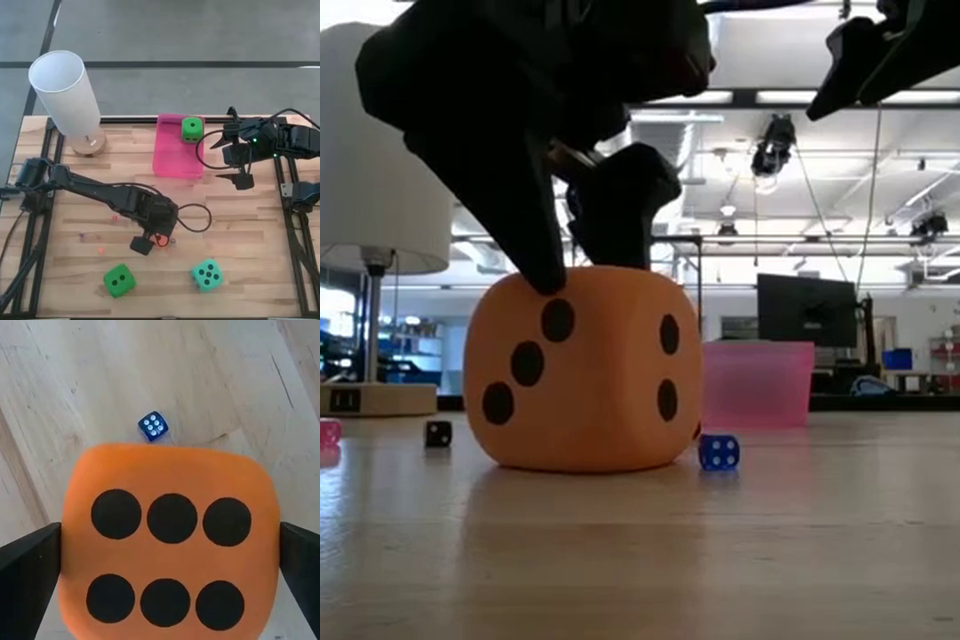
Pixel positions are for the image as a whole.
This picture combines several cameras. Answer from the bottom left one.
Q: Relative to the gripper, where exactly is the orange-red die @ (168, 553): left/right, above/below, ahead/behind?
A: Left: 0.2 cm / down: 0.0 cm / back: 1.3 cm
